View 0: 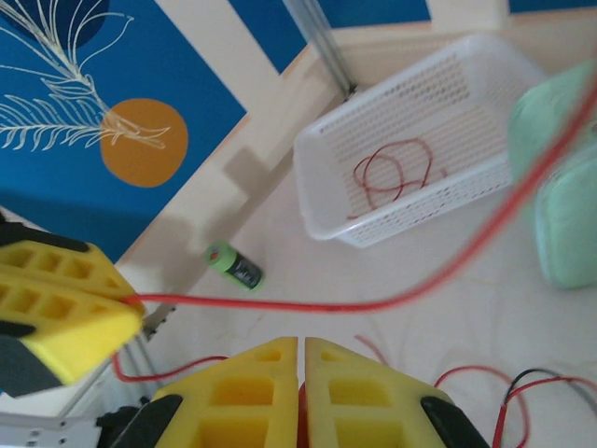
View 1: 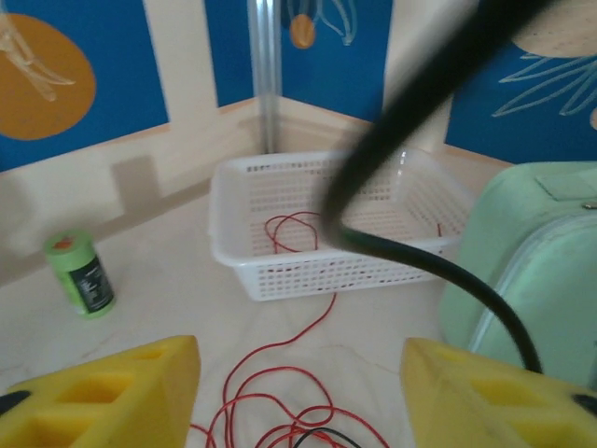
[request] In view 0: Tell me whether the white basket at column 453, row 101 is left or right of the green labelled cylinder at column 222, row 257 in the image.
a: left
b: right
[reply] b
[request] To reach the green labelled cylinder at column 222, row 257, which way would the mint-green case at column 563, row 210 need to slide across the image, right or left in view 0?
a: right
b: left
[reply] b
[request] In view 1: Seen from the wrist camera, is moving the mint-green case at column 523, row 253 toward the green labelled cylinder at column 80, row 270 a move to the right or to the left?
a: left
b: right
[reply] a
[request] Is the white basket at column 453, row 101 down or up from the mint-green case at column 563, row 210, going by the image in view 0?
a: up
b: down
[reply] a
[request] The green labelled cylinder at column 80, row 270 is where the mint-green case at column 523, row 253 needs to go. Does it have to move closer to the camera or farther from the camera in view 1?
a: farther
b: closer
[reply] a
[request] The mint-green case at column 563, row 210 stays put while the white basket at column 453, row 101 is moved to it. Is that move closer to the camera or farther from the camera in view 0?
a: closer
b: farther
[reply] a
